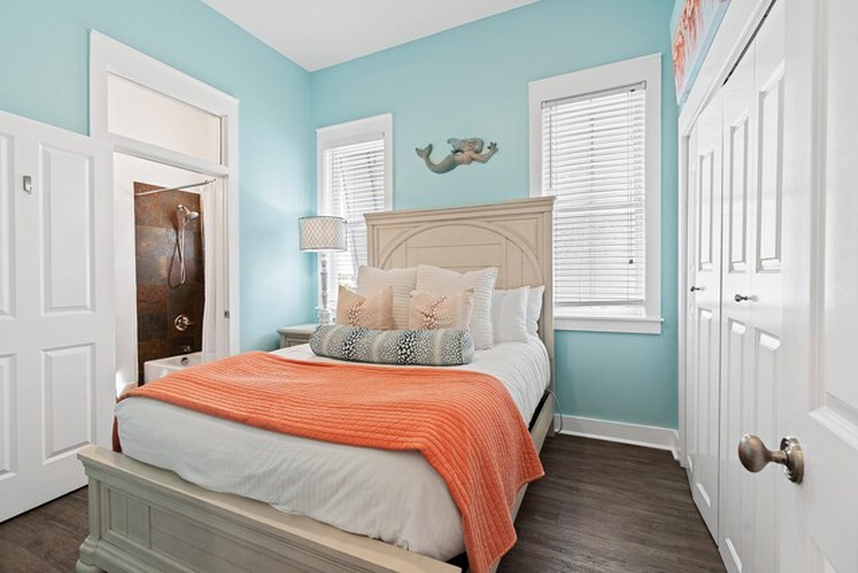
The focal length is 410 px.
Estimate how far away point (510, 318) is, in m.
2.600
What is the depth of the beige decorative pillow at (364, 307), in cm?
243.2
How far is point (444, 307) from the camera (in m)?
2.256
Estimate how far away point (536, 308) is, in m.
2.781
